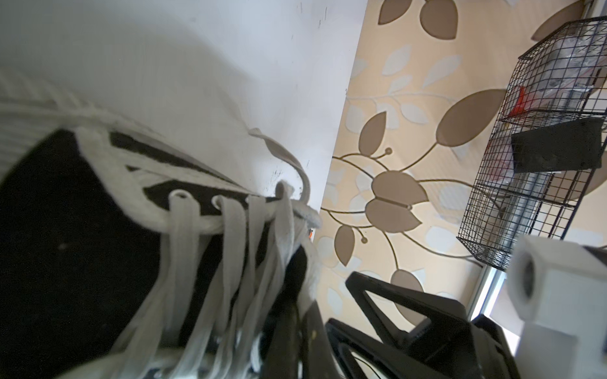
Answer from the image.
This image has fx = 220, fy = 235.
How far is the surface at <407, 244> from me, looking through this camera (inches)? 22.0 inches
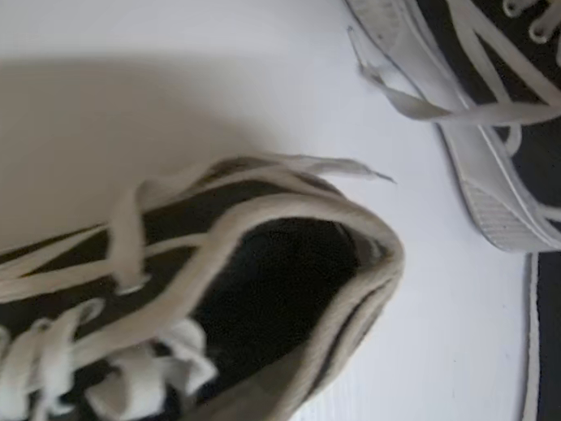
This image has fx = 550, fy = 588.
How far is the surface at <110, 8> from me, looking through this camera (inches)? 7.8 inches
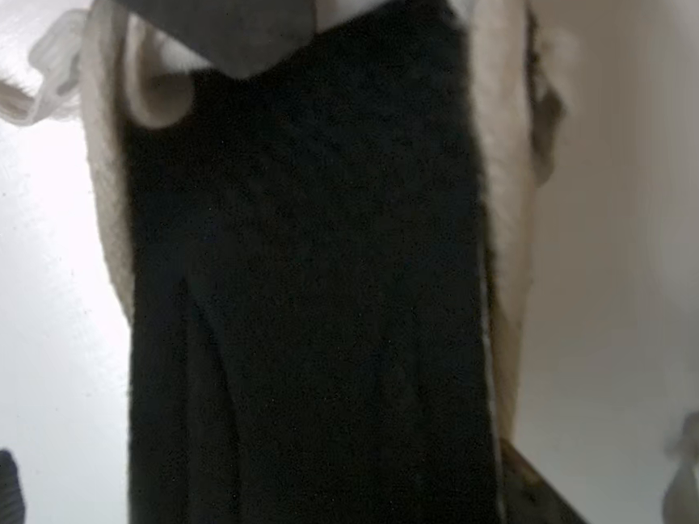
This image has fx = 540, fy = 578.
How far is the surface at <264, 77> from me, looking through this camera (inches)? 3.3 inches
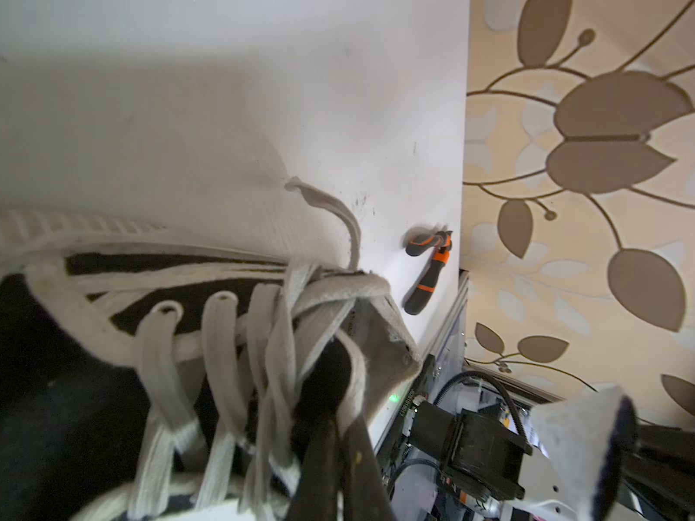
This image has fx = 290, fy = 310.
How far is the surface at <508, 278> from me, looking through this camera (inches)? 23.4 inches
